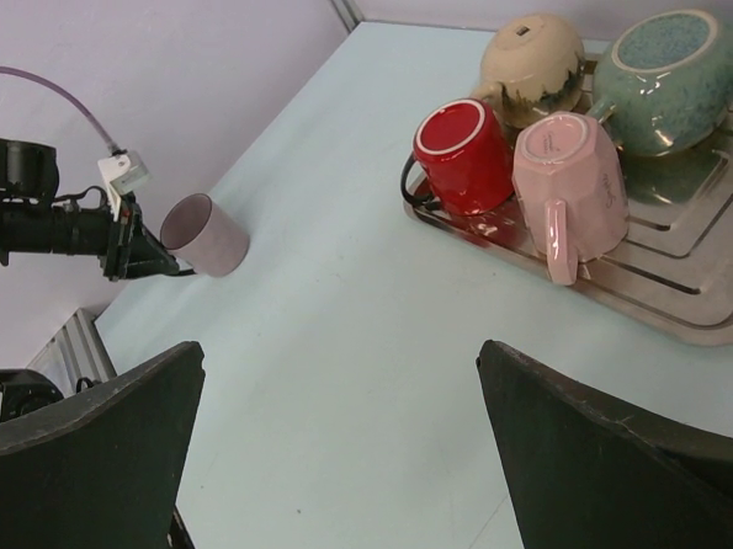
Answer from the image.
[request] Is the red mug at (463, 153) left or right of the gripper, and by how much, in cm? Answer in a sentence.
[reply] My estimate is 11.2 centimetres right.
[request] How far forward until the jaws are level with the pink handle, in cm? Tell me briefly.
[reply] Looks like 17.7 centimetres.
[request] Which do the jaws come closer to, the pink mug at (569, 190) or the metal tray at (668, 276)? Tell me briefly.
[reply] Should be the pink mug.
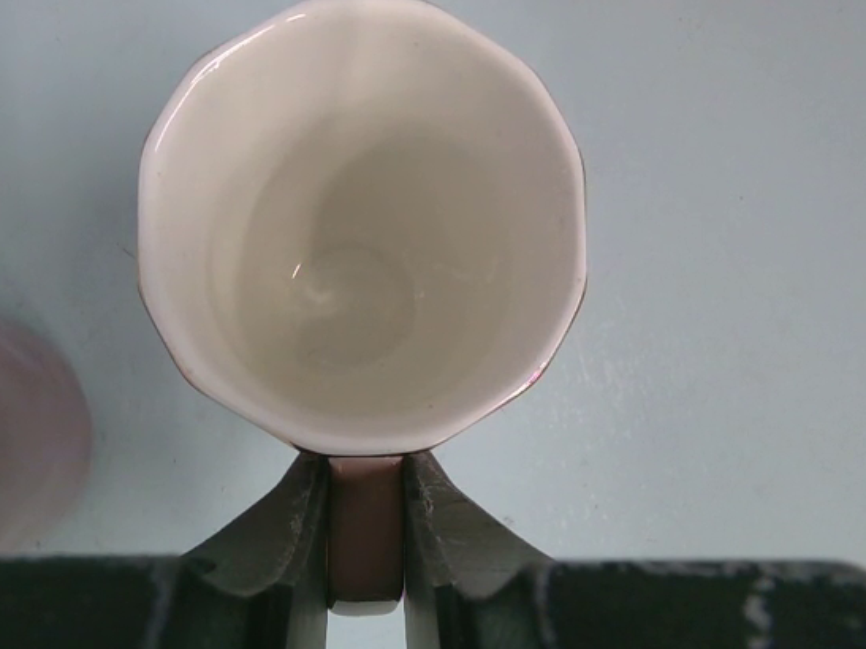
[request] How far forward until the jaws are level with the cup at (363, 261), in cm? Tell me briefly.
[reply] Looks like 8.1 centimetres.
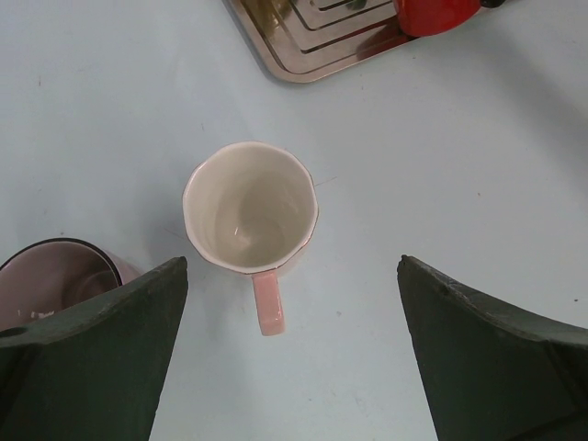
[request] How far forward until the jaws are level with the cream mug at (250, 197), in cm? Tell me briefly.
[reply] Looks like 11.9 centimetres.
